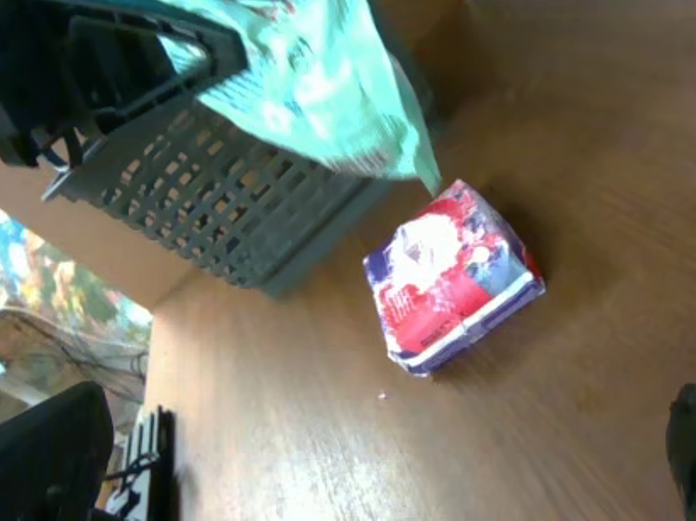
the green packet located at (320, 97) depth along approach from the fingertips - 12.9cm.
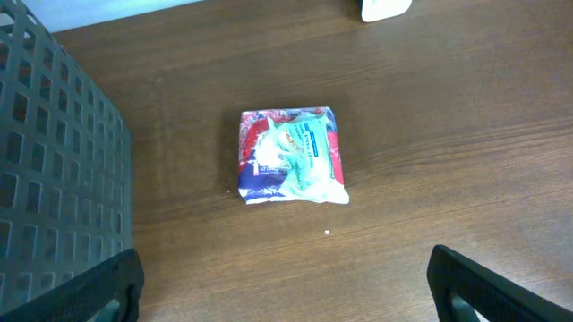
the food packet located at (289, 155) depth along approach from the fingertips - 25.5cm.
